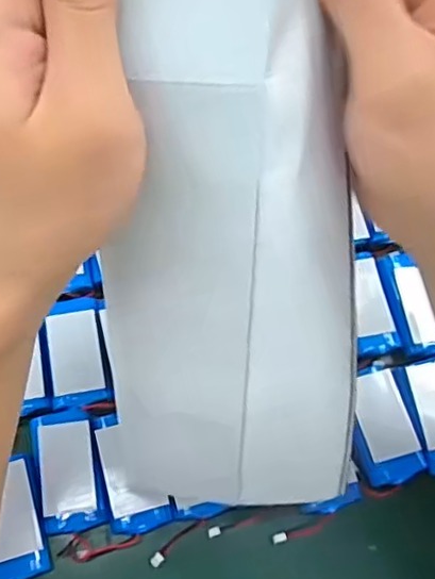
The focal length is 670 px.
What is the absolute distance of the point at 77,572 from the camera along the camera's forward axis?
0.378 m

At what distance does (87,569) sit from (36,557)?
0.030m

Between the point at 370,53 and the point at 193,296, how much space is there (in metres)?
0.101

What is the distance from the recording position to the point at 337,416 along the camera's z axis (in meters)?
0.300

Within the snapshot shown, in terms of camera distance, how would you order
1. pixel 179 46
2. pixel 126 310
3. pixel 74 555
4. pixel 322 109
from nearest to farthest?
pixel 179 46, pixel 322 109, pixel 126 310, pixel 74 555

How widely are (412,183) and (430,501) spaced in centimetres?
26.5

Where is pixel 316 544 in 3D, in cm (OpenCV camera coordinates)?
(5.7, 15.0, 40.3)

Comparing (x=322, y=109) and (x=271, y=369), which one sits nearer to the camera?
(x=322, y=109)

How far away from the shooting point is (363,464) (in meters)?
0.409

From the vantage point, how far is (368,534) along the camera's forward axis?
40.7 cm

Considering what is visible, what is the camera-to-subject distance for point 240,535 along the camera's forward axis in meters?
0.395

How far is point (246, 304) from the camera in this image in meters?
0.244

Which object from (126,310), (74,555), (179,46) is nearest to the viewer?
(179,46)

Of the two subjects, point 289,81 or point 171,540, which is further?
point 171,540

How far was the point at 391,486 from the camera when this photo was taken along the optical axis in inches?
15.94

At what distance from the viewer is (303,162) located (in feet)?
0.708

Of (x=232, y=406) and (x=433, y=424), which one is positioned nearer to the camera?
(x=232, y=406)

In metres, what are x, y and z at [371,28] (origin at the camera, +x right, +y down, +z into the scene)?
(0.043, -0.075, 0.194)

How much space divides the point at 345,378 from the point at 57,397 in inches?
7.33

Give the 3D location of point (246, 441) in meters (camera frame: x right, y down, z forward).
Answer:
(0.012, 0.066, 0.295)

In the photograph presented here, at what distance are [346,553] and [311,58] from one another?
0.303 m

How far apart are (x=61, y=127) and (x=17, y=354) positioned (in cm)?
9.1

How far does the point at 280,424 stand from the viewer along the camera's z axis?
0.290 meters
